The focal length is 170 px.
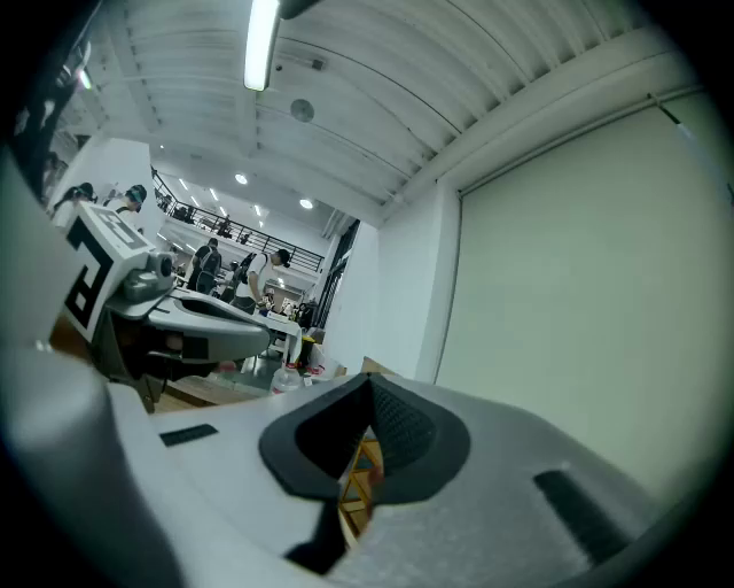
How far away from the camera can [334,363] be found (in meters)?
2.006

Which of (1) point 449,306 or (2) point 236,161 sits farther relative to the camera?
(2) point 236,161

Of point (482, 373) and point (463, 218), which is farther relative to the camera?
point (463, 218)

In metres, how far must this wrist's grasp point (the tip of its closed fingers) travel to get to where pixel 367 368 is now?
1.484

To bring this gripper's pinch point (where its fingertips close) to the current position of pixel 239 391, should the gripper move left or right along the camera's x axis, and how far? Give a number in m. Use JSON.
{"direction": "left", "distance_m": 1.382}

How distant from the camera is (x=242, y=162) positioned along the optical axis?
1616 millimetres

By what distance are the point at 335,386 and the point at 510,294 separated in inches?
40.90

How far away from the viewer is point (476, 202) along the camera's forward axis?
3.920ft

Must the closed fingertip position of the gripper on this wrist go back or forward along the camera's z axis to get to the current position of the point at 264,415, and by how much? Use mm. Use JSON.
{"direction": "back", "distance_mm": 52}

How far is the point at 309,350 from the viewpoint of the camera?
291.0 cm

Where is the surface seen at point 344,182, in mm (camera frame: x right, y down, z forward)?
(-327, -1424, 2097)

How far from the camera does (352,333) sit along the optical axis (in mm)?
2043

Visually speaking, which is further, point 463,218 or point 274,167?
point 274,167

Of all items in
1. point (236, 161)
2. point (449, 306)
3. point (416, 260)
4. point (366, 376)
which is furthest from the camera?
point (236, 161)

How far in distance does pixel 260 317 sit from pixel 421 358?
6.043 ft

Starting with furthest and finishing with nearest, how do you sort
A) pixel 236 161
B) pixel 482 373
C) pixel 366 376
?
pixel 236 161, pixel 482 373, pixel 366 376

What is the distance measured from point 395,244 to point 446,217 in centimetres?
69.7

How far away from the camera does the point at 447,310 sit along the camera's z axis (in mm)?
1119

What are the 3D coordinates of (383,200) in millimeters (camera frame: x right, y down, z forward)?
(204, -1224, 2255)

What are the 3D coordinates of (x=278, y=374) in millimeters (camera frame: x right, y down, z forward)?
(-913, 873, 1512)

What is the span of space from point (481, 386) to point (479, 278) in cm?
63.9

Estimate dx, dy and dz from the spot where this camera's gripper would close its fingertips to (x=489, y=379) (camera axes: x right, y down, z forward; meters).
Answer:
(0.617, 0.412, 0.607)

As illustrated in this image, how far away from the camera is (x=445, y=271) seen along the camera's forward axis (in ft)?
3.810

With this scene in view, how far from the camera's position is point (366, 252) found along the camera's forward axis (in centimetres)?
266.9

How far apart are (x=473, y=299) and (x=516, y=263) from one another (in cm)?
33.4

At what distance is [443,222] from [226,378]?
2.619m

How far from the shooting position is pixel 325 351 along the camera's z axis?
110.64 inches
